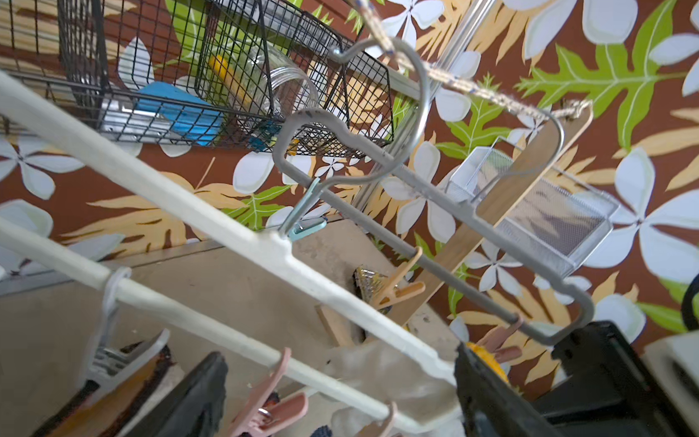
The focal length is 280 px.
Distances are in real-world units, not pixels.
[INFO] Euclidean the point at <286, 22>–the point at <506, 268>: 66.4 cm
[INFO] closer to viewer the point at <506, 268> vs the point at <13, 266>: the point at <13, 266>
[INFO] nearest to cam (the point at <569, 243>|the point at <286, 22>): the point at <286, 22>
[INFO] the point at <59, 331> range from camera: 32.6 cm
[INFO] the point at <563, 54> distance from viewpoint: 56.4 cm
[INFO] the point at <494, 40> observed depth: 63.5 cm
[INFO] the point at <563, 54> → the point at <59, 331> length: 92.1 cm
